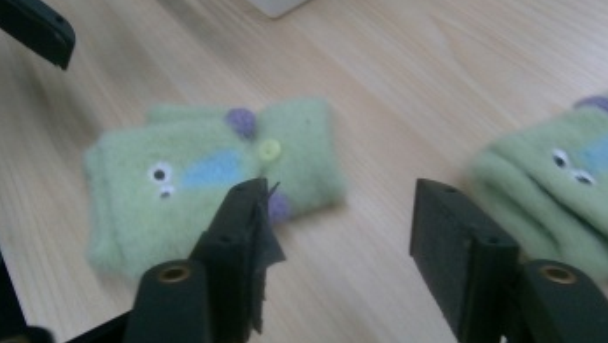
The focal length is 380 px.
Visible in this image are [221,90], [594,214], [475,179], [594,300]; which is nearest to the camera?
[594,300]

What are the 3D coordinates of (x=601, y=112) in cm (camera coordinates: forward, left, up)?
(16.8, -13.2, 2.6)

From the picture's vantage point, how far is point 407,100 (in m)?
0.202

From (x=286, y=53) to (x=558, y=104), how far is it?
148 millimetres

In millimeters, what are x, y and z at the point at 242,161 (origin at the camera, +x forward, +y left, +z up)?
(163, 26, 4)

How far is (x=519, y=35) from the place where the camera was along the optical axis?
22.2 centimetres

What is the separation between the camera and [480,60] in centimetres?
21.4

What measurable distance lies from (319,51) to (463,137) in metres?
0.095

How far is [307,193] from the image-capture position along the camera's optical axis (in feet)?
0.539

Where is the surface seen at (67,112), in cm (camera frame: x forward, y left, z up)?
(21.2, 13.1, 3.3)

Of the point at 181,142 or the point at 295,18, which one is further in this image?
the point at 295,18

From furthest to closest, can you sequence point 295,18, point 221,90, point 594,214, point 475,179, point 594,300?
point 295,18, point 221,90, point 475,179, point 594,214, point 594,300

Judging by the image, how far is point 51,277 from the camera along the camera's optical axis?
0.164 metres

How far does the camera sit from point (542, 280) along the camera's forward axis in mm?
65

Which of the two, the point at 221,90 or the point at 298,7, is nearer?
the point at 221,90

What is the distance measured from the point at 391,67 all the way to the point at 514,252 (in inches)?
6.41

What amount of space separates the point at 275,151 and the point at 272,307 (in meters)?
0.066

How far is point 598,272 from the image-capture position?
135mm

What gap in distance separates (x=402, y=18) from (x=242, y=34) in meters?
0.098

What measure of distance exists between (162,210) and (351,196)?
8.2cm

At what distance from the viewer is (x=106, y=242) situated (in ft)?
0.484

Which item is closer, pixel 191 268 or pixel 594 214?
pixel 191 268

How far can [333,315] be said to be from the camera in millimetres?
149
